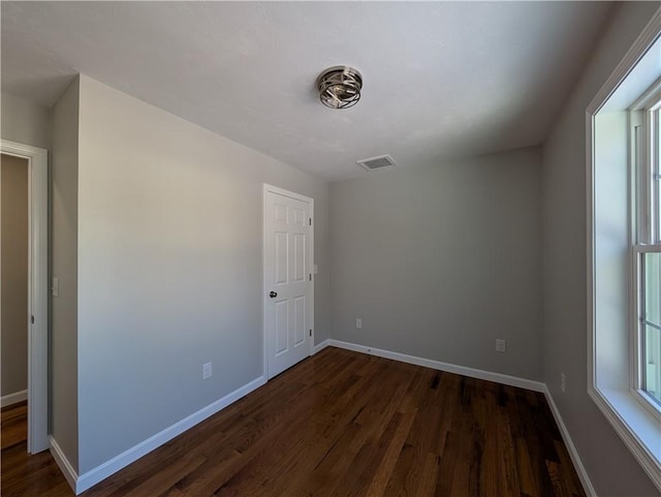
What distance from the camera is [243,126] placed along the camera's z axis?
7.15 ft

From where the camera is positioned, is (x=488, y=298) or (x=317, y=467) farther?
(x=488, y=298)

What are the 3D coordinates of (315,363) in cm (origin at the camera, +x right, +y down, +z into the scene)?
(-19, 142, 328)

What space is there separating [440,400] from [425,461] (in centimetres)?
79

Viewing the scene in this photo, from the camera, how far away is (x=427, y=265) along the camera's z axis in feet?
10.3

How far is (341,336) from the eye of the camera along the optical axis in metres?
3.79

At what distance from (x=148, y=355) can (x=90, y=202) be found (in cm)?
107

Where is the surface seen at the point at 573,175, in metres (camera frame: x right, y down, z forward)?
(1.57, -0.47, 1.71)

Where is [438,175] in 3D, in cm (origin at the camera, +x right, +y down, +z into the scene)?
(125, -85, 307)

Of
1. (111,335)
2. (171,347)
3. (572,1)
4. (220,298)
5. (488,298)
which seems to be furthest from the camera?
(488,298)

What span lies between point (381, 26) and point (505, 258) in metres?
2.44

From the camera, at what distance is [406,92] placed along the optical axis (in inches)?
67.0

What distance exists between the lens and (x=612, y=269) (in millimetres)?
1356

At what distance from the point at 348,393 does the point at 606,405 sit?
1869 mm

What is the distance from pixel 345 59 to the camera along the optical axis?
1.41 m

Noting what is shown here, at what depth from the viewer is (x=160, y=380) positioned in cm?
192

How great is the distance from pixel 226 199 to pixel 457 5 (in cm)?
205

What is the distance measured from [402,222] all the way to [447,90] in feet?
5.81

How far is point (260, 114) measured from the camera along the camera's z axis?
1979mm

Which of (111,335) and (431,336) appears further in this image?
(431,336)

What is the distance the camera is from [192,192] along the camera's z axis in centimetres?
212

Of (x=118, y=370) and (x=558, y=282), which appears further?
(x=558, y=282)

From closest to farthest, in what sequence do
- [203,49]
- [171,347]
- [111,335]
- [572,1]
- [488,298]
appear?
[572,1]
[203,49]
[111,335]
[171,347]
[488,298]
